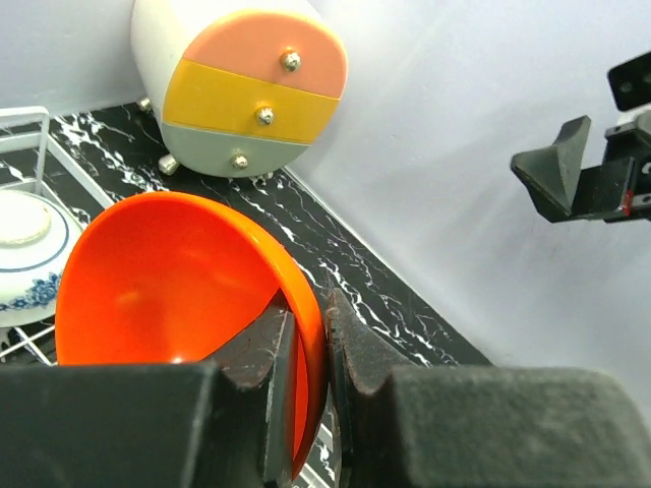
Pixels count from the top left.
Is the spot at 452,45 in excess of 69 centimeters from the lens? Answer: No
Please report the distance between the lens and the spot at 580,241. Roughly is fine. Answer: Roughly 57 centimeters
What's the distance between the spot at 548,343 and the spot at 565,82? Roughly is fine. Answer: Roughly 40 centimeters
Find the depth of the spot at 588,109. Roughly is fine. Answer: Roughly 50 centimeters
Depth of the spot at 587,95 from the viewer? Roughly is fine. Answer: Roughly 50 centimeters
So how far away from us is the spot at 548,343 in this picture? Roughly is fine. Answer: Roughly 65 centimeters
